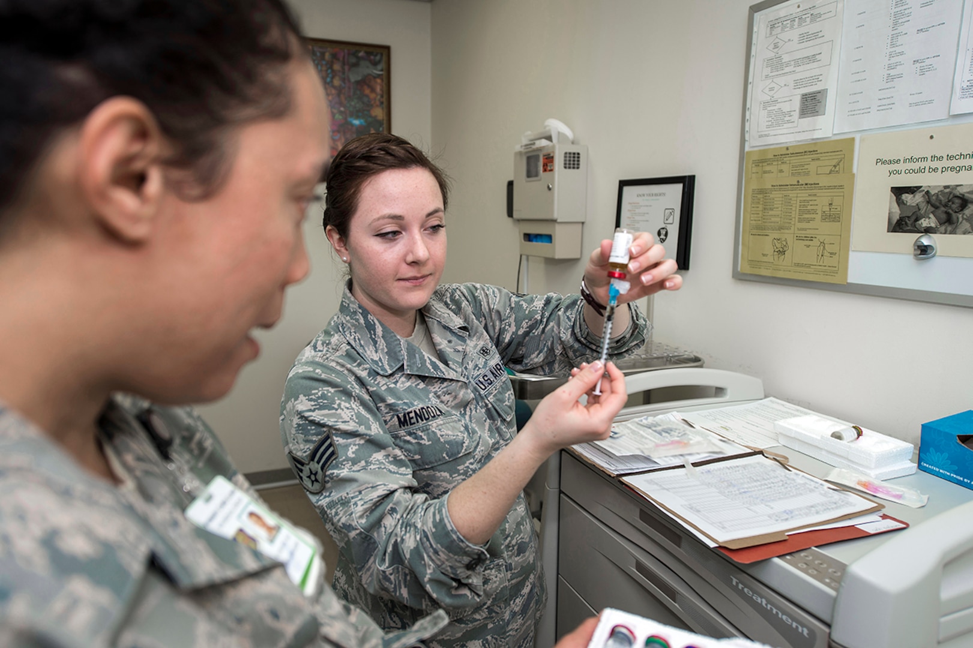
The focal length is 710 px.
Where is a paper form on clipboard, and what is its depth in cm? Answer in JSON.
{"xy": [748, 499], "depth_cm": 75.6}
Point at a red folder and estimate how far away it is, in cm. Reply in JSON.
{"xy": [802, 541], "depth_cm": 67.3}
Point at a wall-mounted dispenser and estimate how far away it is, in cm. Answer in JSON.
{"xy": [550, 192], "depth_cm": 152.6}
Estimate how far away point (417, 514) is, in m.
0.70
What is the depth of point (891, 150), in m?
0.91
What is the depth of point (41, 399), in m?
0.38
